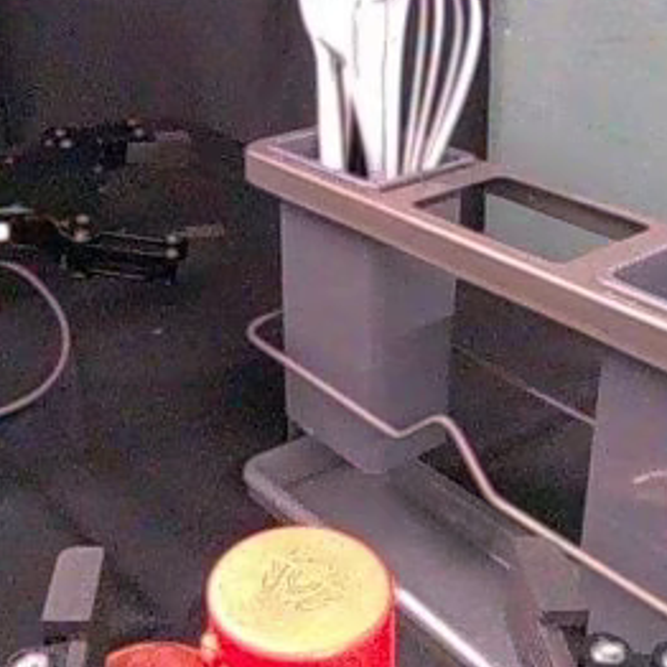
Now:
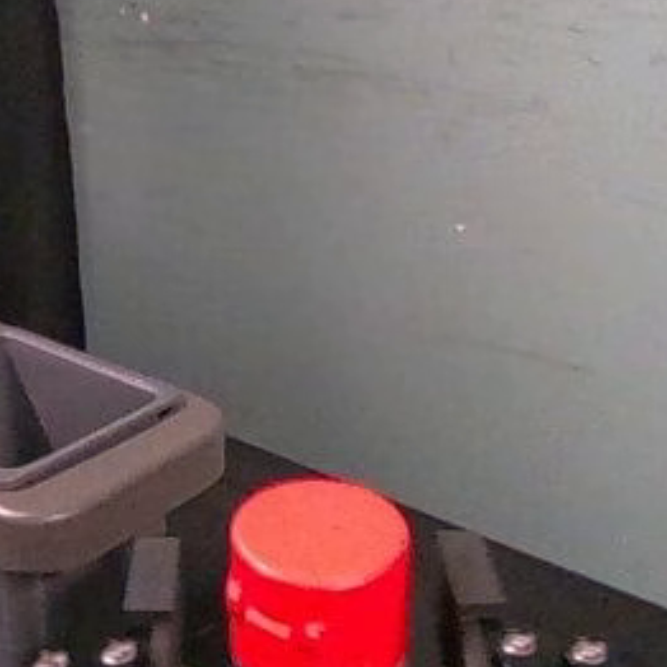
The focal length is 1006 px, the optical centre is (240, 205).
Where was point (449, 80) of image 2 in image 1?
out of view
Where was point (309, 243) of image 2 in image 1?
out of view
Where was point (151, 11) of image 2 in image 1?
out of view
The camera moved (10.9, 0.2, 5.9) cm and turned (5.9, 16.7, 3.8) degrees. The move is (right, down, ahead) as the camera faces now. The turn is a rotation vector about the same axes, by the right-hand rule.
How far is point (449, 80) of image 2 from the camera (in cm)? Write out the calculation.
In image 1: out of view, so can't triangulate
Depth by eye ≈ 73.4 cm
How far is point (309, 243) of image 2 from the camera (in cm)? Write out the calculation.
In image 1: out of view, so can't triangulate
Depth by eye ≈ 84.7 cm
